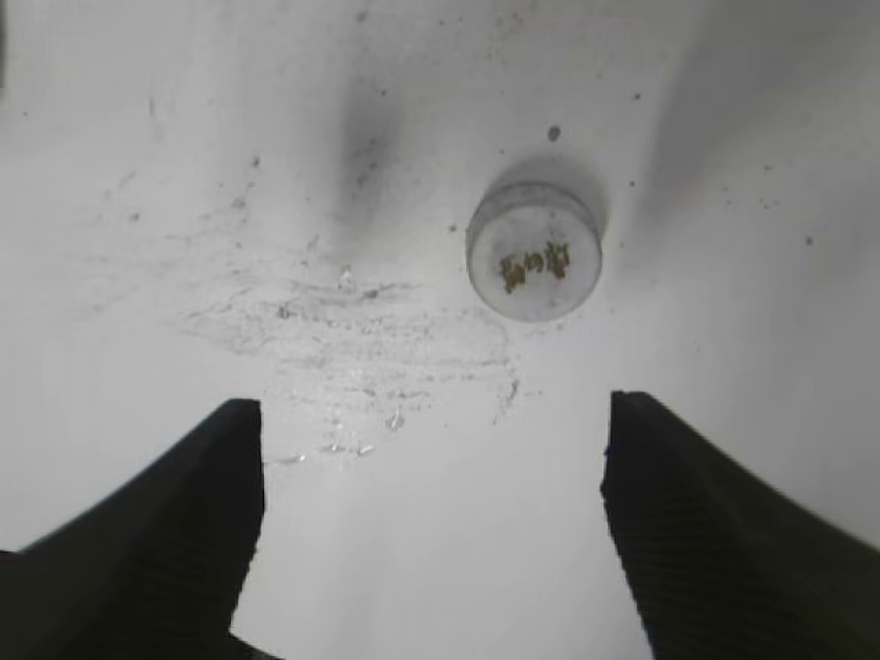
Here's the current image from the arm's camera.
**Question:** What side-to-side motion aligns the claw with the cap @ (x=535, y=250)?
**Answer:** 0.9 inches to the right

